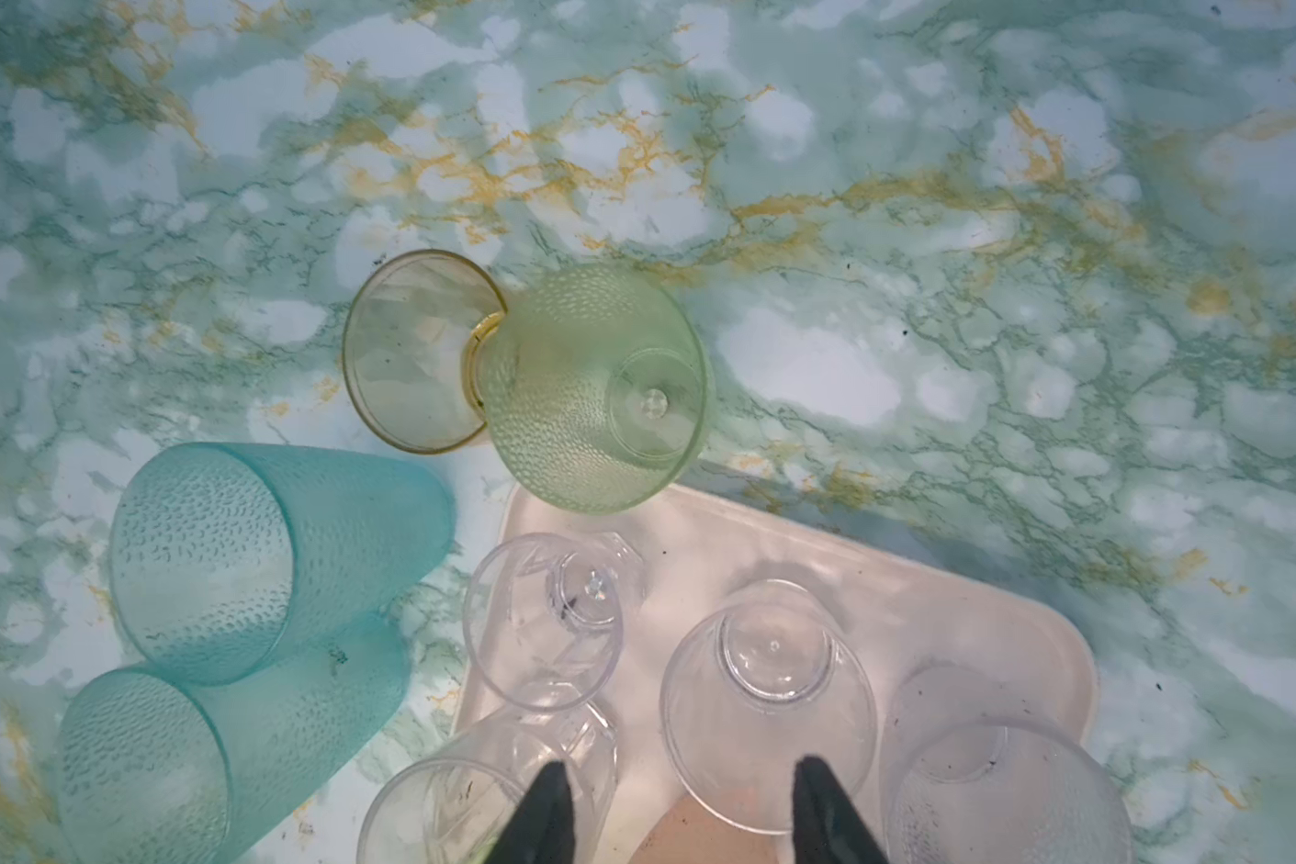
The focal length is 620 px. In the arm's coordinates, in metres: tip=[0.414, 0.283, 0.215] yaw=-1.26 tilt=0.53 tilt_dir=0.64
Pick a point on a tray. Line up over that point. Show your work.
Tray: at (916, 615)
Going straight down, the gripper lands at: (752, 571)
Error right in the picture ≈ 0.071 m
Error up in the picture ≈ -0.015 m
Picture right, in the arm's axes = (cos(yaw), sin(yaw)) = (cos(-1.26), sin(-1.26)) = (0.306, -0.952)
Picture up, in the arm's axes = (-sin(yaw), cos(yaw)) = (0.952, 0.306)
Move = error right × picture right + error up × picture up = 0.071 × (0.306, -0.952) + (-0.015) × (0.952, 0.306) = (0.007, -0.072) m
New position = tip + move = (0.414, 0.283) + (0.007, -0.072) = (0.421, 0.211) m
Distance to move = √(0.007² + (-0.072)²) = 0.072 m
Lined up before moving (within 0.02 m)? 0.072 ≥ 0.02, so no
